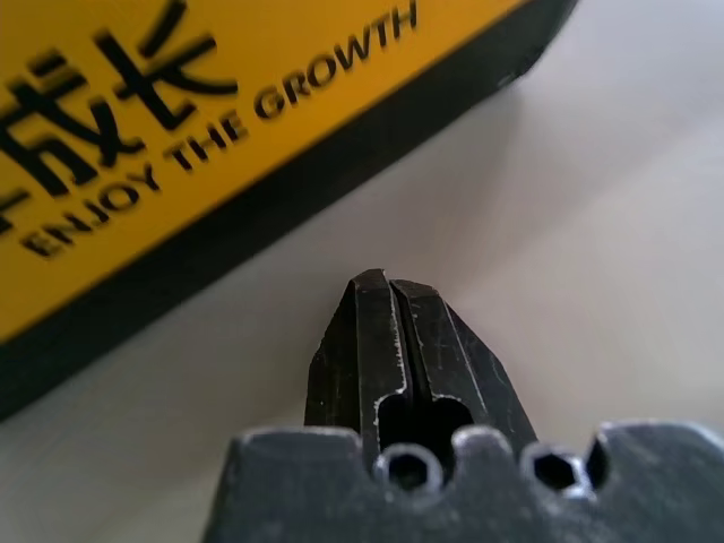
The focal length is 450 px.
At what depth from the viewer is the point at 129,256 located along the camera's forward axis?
79 millimetres

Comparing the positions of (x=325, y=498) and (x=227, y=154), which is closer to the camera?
(x=325, y=498)

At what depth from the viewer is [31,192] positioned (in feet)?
0.204

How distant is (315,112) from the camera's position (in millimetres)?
78

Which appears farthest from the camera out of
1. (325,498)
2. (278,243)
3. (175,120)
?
(278,243)

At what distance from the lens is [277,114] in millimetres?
74

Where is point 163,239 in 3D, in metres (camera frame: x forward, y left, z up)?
(0.081, 0.035, 0.006)

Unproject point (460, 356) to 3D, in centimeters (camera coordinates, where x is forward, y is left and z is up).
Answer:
(6.7, -1.6, -1.3)

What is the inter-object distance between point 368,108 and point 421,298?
38mm

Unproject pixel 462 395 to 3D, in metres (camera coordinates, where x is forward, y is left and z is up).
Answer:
(0.061, -0.014, -0.017)

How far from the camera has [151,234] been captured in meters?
0.078

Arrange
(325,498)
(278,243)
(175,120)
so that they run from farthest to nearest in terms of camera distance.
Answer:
(278,243) → (175,120) → (325,498)

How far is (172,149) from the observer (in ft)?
0.226

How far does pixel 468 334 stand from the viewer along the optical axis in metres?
0.072

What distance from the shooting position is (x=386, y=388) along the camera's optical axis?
6.1cm

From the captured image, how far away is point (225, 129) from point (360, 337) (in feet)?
0.129

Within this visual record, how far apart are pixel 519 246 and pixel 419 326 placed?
0.152 ft

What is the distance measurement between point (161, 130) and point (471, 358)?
58 millimetres

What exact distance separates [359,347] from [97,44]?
2.09 inches

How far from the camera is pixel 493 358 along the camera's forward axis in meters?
0.068

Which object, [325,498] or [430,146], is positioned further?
[430,146]

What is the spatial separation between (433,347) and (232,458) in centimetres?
3.3
